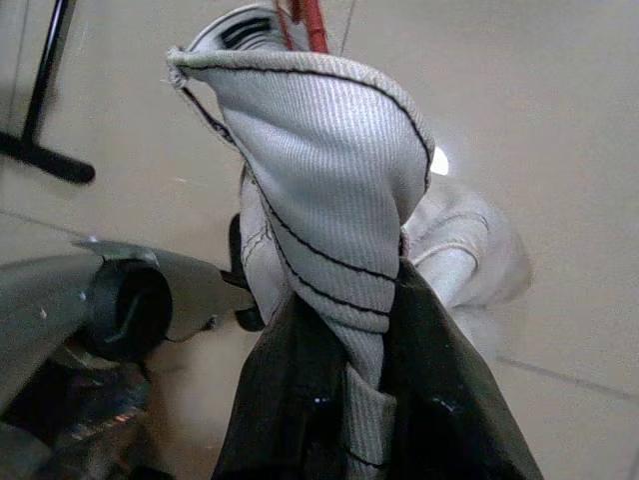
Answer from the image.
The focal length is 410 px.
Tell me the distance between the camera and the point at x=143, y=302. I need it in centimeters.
around 35.7 cm
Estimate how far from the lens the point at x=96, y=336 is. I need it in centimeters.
around 32.4 cm
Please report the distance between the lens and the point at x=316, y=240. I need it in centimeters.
around 6.2 cm
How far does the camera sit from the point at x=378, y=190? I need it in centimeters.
around 5.9 cm
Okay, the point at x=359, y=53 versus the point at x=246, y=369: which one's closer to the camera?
the point at x=246, y=369
